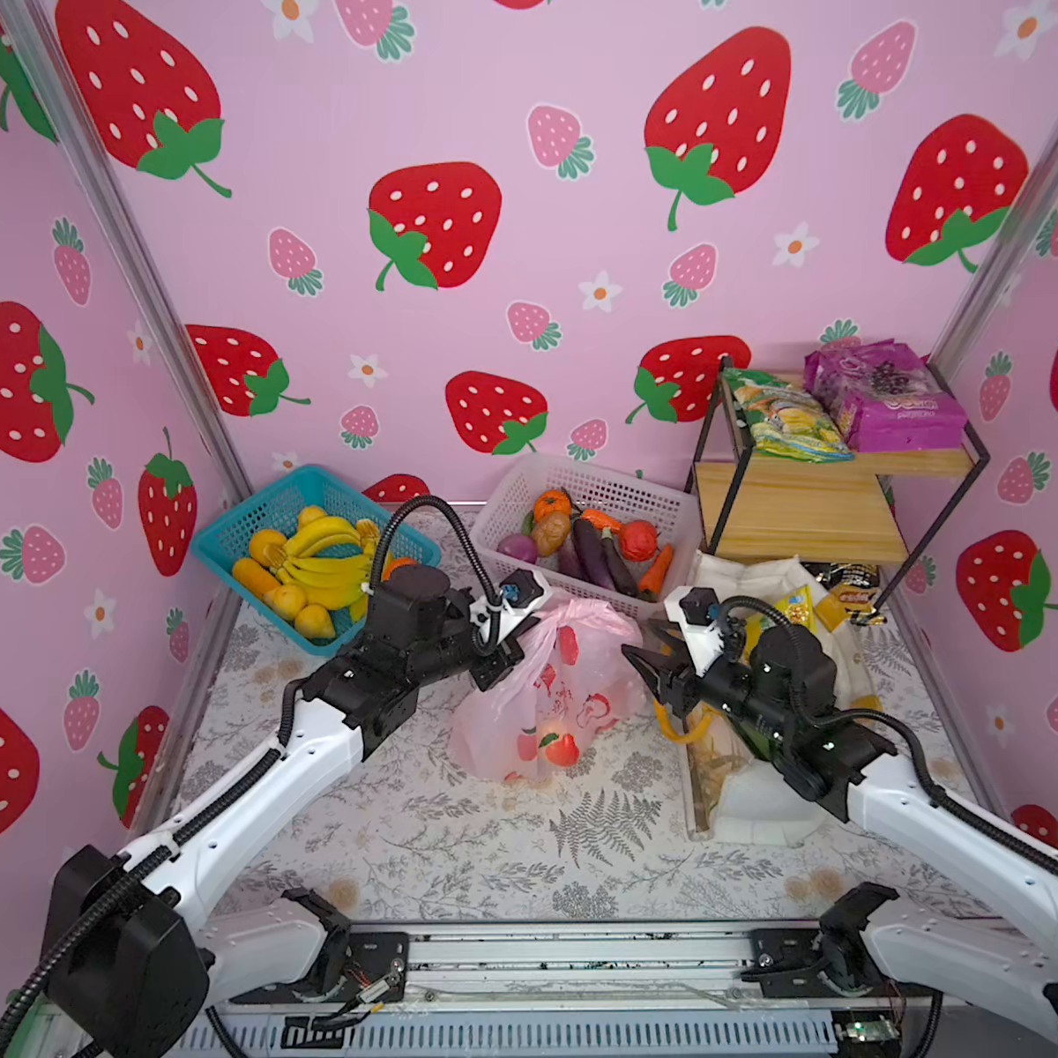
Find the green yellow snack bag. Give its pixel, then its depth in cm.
(791, 422), 80.2 cm
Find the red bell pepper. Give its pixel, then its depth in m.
(639, 540), 1.092 m
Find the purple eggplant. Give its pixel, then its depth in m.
(591, 559), 1.113 m
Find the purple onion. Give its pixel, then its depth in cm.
(521, 546), 111.6 cm
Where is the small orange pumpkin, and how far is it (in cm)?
(551, 501), 117.7 cm
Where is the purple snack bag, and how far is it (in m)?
(883, 396), 0.801 m
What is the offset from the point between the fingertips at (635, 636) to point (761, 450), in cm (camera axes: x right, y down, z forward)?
15.5, -22.4, 0.9
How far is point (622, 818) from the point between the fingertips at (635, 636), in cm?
27.5
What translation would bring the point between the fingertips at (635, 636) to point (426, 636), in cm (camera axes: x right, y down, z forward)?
-22.5, -1.8, -17.0
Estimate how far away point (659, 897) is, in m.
0.808
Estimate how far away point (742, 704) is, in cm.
67.4
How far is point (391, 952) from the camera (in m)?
0.753
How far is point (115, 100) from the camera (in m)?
0.768
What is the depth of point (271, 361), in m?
1.039
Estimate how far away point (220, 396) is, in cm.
109.3
